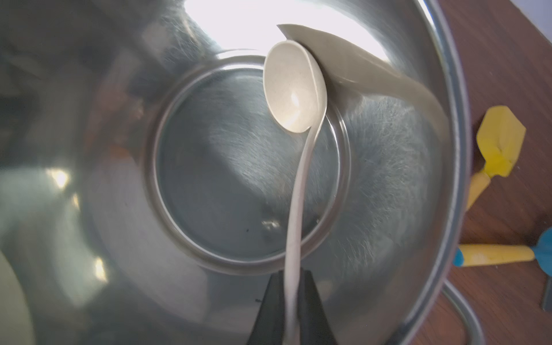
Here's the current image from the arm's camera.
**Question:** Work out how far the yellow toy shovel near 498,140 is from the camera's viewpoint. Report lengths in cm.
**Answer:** I'd say 23.8 centimetres.

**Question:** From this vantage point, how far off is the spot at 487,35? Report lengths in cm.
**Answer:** Estimated at 26.8 centimetres.

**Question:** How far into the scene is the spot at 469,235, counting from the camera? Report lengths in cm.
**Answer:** The spot at 469,235 sits about 26.5 centimetres away.

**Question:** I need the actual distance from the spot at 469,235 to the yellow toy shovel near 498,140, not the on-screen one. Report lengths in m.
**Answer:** Best guess: 0.122 metres.

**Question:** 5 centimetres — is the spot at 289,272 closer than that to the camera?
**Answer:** no

